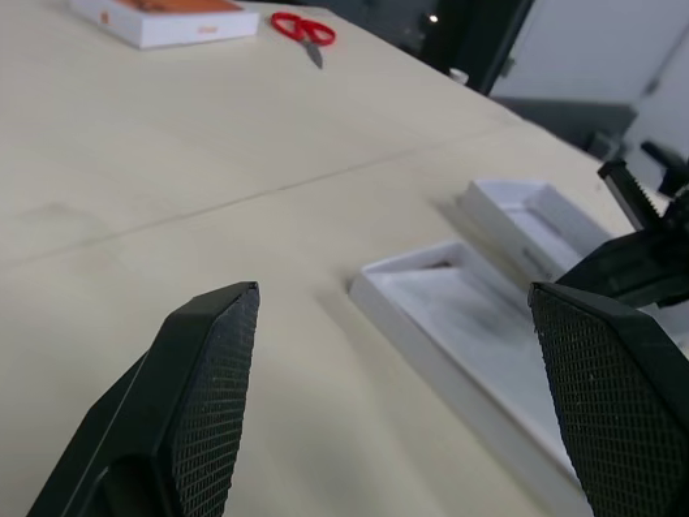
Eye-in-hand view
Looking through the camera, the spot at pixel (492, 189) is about 42.2 cm away.
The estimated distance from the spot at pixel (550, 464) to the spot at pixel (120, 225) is 24.2 cm.
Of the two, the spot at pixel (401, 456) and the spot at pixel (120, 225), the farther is the spot at pixel (120, 225).
